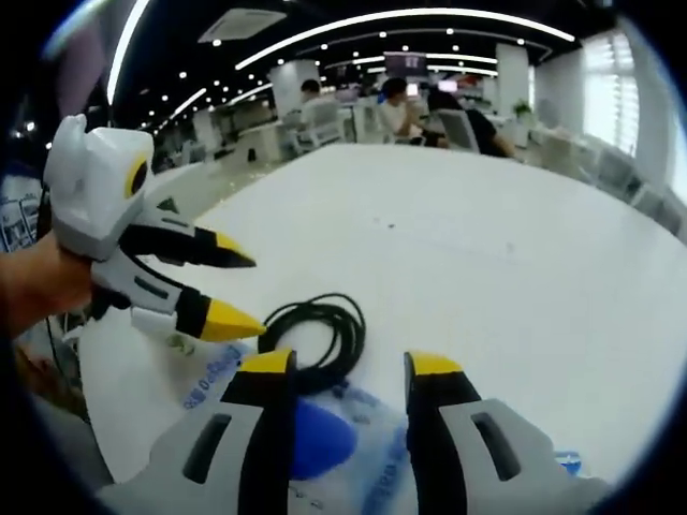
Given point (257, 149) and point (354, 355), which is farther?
point (257, 149)

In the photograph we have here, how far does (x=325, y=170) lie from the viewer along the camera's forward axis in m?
0.650

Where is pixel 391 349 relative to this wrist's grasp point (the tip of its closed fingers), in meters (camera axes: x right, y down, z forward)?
(0.029, 0.035, 0.070)

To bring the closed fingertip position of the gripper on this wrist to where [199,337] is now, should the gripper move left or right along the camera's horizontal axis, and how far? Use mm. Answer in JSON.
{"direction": "left", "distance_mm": 109}

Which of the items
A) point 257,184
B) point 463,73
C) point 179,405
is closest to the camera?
point 179,405

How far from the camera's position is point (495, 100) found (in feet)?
10.670

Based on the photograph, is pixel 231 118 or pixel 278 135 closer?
pixel 278 135

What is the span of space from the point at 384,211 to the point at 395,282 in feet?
0.577

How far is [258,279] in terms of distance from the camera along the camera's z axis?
30.1 cm

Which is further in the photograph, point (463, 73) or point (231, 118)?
point (231, 118)

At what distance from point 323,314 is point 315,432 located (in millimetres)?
122

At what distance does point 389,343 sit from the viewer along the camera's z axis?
0.662 feet

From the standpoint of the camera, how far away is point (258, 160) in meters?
4.174

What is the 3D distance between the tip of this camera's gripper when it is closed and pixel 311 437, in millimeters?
93

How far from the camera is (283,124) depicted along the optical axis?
3.412 meters

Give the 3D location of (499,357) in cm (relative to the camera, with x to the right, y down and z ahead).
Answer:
(14.3, 9.9, 16.3)

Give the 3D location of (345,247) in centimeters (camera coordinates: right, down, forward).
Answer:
(-0.4, -0.9, 33.3)

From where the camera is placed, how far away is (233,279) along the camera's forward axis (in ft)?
1.008

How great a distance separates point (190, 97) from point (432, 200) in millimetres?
6097

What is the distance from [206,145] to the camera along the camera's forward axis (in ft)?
13.617

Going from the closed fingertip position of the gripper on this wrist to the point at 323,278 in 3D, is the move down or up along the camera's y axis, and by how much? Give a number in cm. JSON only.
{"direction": "up", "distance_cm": 2.3}

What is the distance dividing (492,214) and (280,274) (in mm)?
376

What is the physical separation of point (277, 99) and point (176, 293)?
5.580 m

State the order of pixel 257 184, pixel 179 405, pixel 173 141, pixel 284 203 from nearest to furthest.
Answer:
pixel 179 405 < pixel 284 203 < pixel 257 184 < pixel 173 141

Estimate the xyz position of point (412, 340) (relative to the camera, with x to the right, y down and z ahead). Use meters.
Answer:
(0.062, 0.084, 0.201)

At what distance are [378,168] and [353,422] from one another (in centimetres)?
59.4

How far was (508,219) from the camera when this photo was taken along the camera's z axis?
1.105ft
